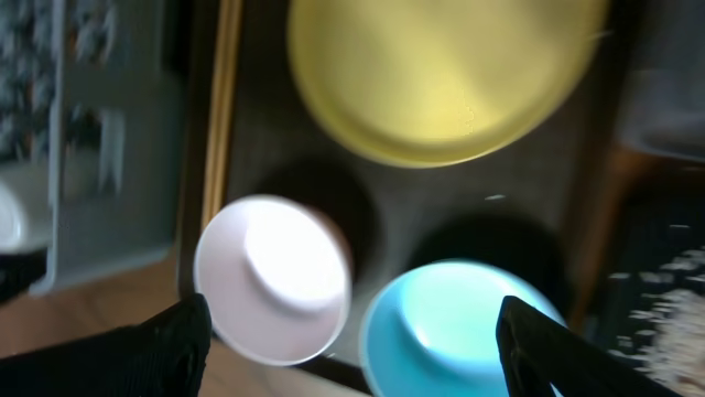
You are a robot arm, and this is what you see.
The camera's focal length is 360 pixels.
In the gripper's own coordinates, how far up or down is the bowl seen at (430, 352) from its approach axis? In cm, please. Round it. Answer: Move 14 cm down.
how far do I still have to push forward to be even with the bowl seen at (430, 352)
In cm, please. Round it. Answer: Approx. 12 cm.
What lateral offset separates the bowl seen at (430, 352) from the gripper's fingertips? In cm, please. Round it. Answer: I'd say 6 cm right.
